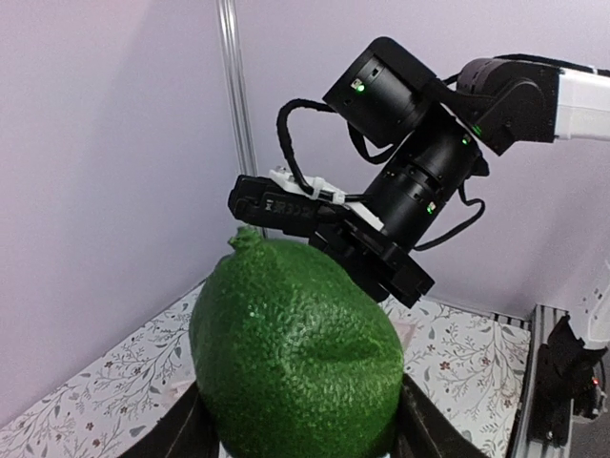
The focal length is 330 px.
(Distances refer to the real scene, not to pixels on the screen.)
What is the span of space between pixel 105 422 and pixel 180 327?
0.255 metres

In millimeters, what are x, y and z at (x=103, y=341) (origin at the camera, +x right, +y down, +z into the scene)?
(-419, 244, 569)

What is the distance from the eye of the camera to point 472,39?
1.391 feet

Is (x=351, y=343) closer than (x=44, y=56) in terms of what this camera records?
Yes

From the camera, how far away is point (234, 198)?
189mm

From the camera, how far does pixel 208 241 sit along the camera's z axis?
2.575 ft

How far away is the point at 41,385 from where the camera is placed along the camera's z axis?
1.465 feet

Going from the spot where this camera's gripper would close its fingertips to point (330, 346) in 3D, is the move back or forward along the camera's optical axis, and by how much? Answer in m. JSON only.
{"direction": "back", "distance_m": 0.019}

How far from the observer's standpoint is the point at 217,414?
0.073m

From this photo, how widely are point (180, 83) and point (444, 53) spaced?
1.730 feet

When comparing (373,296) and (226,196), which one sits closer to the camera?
(373,296)

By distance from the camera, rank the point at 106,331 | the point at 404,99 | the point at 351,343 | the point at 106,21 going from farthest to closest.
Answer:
the point at 106,331 → the point at 106,21 → the point at 404,99 → the point at 351,343

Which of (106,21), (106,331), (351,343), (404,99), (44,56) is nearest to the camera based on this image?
(351,343)

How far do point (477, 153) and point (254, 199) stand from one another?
0.565ft

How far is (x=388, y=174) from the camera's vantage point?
0.234 meters

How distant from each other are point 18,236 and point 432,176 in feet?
1.976

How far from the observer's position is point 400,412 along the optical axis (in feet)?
0.249

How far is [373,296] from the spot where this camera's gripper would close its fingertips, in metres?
0.149

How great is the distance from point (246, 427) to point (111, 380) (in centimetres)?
60.2

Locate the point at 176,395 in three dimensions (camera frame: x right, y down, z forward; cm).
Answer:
(-21.3, 28.9, 47.3)

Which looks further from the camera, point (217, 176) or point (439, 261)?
point (217, 176)

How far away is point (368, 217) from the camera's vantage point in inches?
8.19

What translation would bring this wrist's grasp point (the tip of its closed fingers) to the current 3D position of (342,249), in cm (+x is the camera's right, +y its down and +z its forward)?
(2.7, -3.5, 12.7)

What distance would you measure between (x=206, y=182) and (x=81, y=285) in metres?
0.369

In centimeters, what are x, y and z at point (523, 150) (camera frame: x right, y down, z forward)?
(37.7, -12.7, 45.6)

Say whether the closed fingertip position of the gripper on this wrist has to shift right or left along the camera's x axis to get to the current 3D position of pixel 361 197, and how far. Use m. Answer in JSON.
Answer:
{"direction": "right", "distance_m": 0.041}

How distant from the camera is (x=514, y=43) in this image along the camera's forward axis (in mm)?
386
